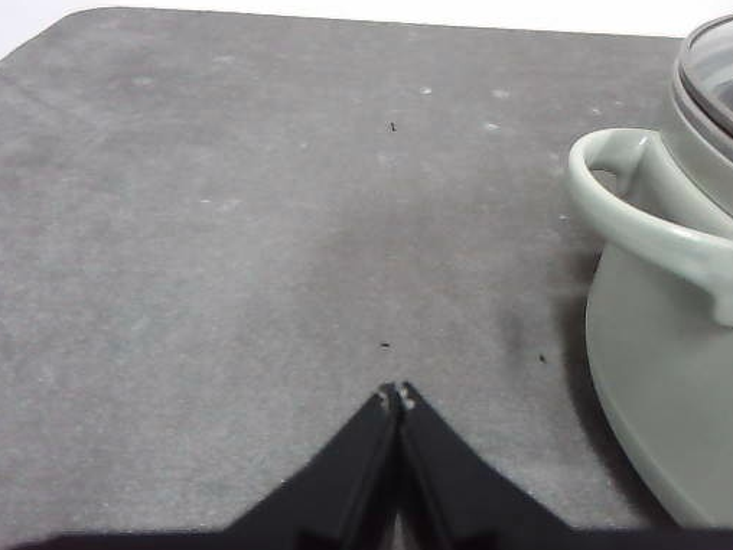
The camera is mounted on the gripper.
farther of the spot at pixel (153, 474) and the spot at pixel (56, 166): the spot at pixel (56, 166)
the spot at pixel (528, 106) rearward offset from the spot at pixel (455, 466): 17.8 inches
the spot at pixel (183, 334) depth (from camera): 12.1 inches
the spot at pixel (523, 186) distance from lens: 17.0 inches
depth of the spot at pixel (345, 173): 17.2 inches
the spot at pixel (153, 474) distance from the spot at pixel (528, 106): 16.8 inches
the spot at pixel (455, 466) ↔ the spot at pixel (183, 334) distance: 9.2 inches
